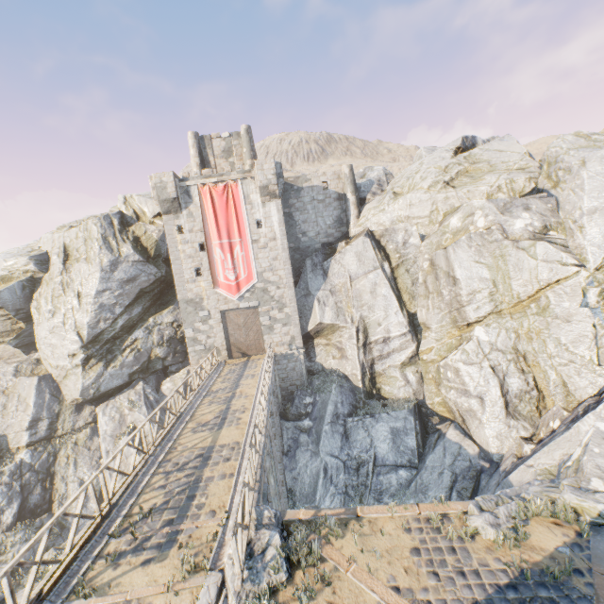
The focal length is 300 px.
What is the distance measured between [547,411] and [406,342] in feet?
27.6

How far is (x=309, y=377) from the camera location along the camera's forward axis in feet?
80.6

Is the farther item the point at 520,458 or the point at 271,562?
the point at 520,458

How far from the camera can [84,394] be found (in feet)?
73.6

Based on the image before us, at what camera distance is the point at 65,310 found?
23391mm

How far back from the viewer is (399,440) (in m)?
18.4

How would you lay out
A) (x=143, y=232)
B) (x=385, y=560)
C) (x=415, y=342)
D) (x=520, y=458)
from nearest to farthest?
(x=385, y=560) < (x=520, y=458) < (x=415, y=342) < (x=143, y=232)

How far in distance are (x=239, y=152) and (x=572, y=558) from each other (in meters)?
30.8

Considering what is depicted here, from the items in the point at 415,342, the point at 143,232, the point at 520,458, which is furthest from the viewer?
the point at 143,232

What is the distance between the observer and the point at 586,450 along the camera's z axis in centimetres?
757

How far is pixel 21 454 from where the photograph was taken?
68.9 feet

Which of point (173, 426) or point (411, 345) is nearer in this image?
point (173, 426)

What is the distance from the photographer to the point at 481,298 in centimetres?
1734

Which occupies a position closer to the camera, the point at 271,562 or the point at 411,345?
the point at 271,562

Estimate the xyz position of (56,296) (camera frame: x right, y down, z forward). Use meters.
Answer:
(-19.58, -0.41, 24.05)

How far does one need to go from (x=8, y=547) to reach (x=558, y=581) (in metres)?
26.4

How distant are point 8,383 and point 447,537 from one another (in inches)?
1265

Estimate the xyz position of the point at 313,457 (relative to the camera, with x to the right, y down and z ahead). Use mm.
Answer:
(768, 10105, 19656)

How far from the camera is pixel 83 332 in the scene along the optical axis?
73.5 ft

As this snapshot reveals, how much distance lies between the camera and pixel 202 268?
23.3 meters

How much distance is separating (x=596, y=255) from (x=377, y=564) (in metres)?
15.9

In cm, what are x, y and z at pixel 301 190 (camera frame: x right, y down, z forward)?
(-4, -971, 2623)

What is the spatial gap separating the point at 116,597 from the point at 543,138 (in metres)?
87.3
